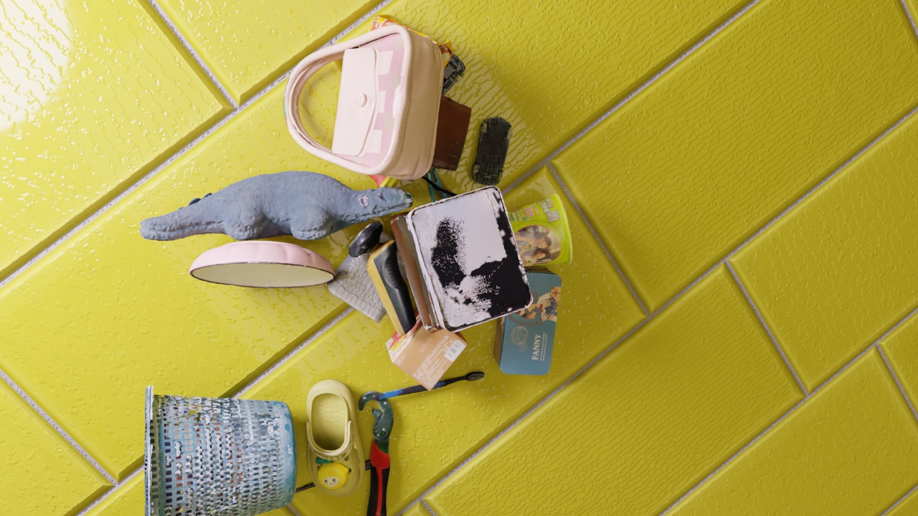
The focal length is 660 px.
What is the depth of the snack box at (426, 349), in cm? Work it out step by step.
Endpoints: (396, 331), (446, 371)
Real size ≈ 10.0 cm
Size in the image = √((446 - 396)² + (371 - 331)²) = 64 px
Distance from the camera = focal length × real size / size in the image = 660 × 10.0 / 64 = 103.1 cm
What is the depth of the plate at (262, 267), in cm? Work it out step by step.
Endpoints: (189, 269), (333, 269)
Real size ≈ 19.9 cm
Size in the image = 333 - 189 = 144 px
Distance from the camera = focal length × real size / size in the image = 660 × 19.9 / 144 = 91.2 cm
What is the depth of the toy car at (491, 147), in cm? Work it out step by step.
Endpoints: (498, 116), (484, 185)
Real size ≈ 10.8 cm
Size in the image = √((498 - 484)² + (185 - 116)²) = 70 px
Distance from the camera = focal length × real size / size in the image = 660 × 10.8 / 70 = 101.8 cm
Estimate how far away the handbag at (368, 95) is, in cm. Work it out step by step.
Endpoints: (284, 101), (440, 101)
Real size ≈ 21.3 cm
Size in the image = 440 - 284 = 156 px
Distance from the camera = focal length × real size / size in the image = 660 × 21.3 / 156 = 90.1 cm
